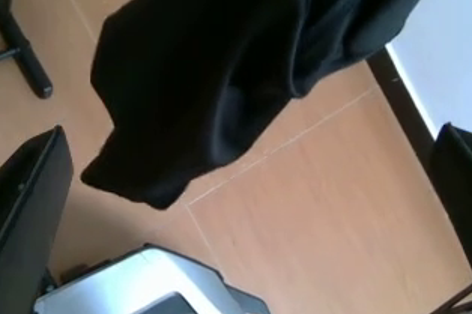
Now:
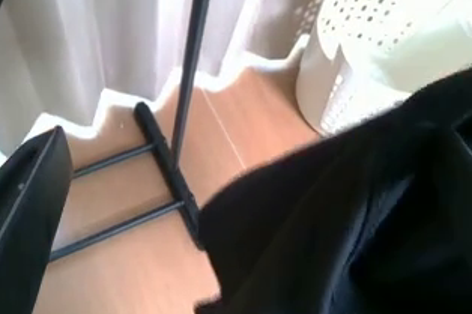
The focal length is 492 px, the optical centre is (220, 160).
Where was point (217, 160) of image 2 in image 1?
[53, 8]
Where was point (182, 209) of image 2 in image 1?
[18, 56]
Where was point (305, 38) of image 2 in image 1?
out of view
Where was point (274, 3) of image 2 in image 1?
out of view
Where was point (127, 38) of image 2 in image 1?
out of view
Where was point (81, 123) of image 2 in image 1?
out of view
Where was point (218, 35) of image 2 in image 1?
out of view
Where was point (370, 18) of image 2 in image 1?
out of view
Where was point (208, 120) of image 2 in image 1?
out of view
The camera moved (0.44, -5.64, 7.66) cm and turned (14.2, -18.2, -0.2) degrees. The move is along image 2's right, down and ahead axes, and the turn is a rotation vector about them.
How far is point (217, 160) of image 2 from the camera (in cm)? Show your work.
In image 1: (53, 8)
Lens distortion: small
Without the rotation = (53, 8) rotated by (-14.2, 18.2, 0.2) degrees = (220, 139)
Shift in y = 139 − 160 = -21 px
Pixels from centre = 139 − 160 = -21 px
Depth = (focal length × move down − pixels from centre × move ahead) / shift = (492 × (-5.64) − (-21) × 7.66) / (-21) = (-2774.88 − (-160.86)) / (-21) = -2614.02 / (-21) = 124.5 cm
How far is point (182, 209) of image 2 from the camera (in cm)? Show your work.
In image 1: (18, 56)
Lens distortion: small
Without the rotation = (18, 56) rotated by (-14.2, 18.2, 0.2) degrees = (188, 183)
Shift in y = 183 − 209 = -26 px
Pixels from centre = 183 − 160 = 23 px
Depth = (focal length × move down − pixels from centre × move ahead) / shift = (492 × (-5.64) − 23 × 7.66) / (-26) = (-2774.88 − 176.18) / (-26) = -2951.06 / (-26) = 113.5 cm
